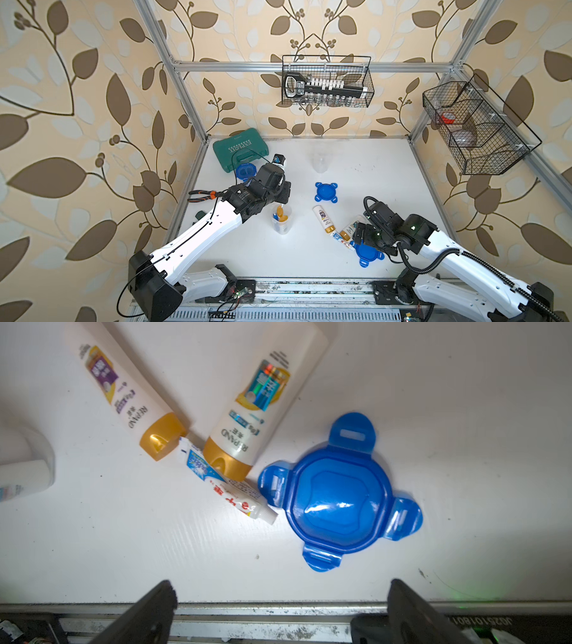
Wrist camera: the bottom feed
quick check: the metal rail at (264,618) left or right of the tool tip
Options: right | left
left
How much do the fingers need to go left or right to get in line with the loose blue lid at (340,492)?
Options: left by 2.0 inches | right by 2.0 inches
right by 2.0 inches
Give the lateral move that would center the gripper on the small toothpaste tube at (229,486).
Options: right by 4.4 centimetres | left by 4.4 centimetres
left by 4.4 centimetres
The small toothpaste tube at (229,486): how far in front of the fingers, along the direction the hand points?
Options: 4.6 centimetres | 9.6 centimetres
9.6 centimetres
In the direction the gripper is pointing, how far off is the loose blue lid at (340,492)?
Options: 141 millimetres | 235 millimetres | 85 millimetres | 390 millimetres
85 millimetres
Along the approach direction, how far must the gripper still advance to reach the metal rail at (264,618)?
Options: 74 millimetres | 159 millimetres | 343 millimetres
74 millimetres
